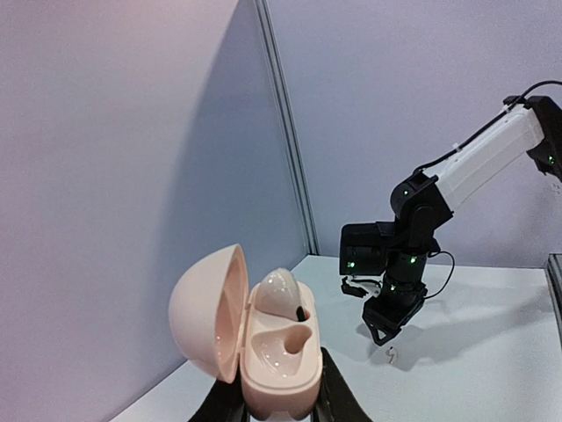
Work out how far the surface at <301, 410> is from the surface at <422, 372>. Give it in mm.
480 mm.
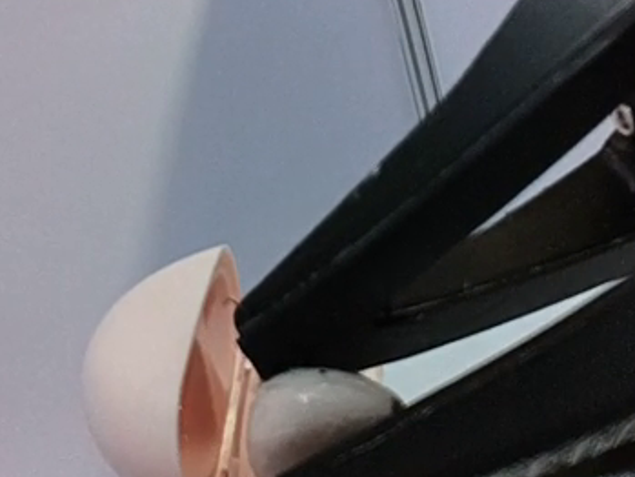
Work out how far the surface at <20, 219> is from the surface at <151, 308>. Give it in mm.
448 mm.
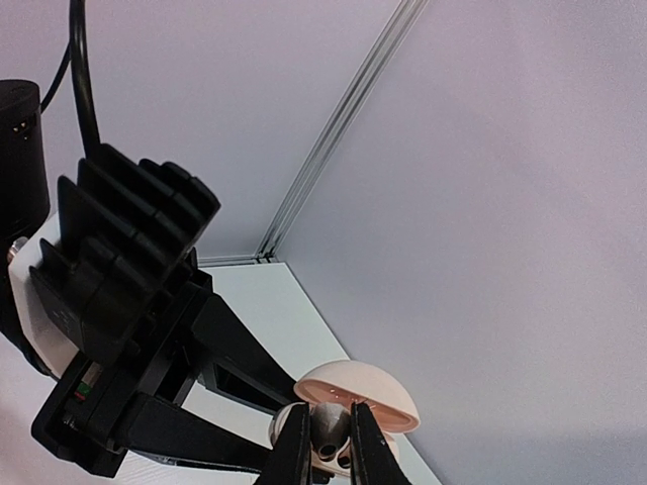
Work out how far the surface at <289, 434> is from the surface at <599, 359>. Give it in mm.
507 mm.
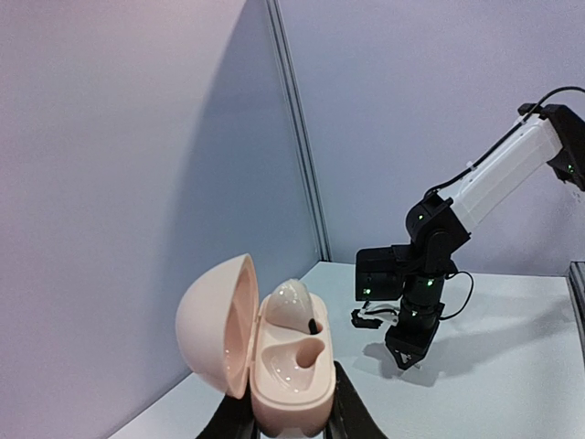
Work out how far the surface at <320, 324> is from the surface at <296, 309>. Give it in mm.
8 mm.
